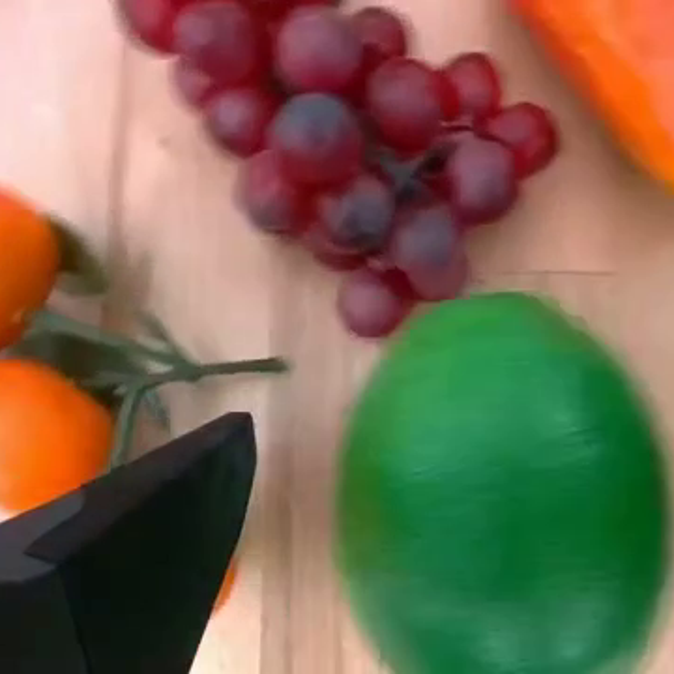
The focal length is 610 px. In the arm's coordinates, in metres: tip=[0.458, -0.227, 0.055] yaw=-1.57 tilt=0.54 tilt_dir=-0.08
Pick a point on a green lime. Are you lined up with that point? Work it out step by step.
Green lime: pixel (504, 506)
Going straight down, the gripper lands at: (470, 448)
Error right in the image ≈ 0.005 m
Error up in the image ≈ -0.010 m
Image right, in the arm's axes = (cos(yaw), sin(yaw)) = (cos(-1.57), sin(-1.57)) = (0.001, -1.000)
Image up, in the arm's axes = (-sin(yaw), cos(yaw)) = (1.000, 0.001)
Move = error right × image right + error up × image up = 0.005 × (0.001, -1.000) + (-0.010) × (1.000, 0.001) = (-0.010, -0.005) m
Target = tip + move = (0.458, -0.227) + (-0.010, -0.005) = (0.448, -0.232) m
Distance to move = √((-0.010)² + (-0.005)²) = 0.011 m
Lined up (within 0.02 m)? 0.011 < 0.02, so yes
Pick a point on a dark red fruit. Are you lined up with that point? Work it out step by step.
Dark red fruit: pixel (519, 128)
Going straight down, the gripper lands at: (470, 448)
Error right in the image ≈ 0.015 m
Error up in the image ≈ 0.076 m
Image right, in the arm's axes = (cos(yaw), sin(yaw)) = (cos(-1.57), sin(-1.57)) = (0.001, -1.000)
Image up, in the arm's axes = (-sin(yaw), cos(yaw)) = (1.000, 0.001)
Move = error right × image right + error up × image up = 0.015 × (0.001, -1.000) + 0.076 × (1.000, 0.001) = (0.076, -0.015) m
Target = tip + move = (0.458, -0.227) + (0.076, -0.015) = (0.534, -0.242) m
Distance to move = √(0.076² + (-0.015)²) = 0.077 m
Lined up (within 0.02 m)? 0.077 ≥ 0.02, so no
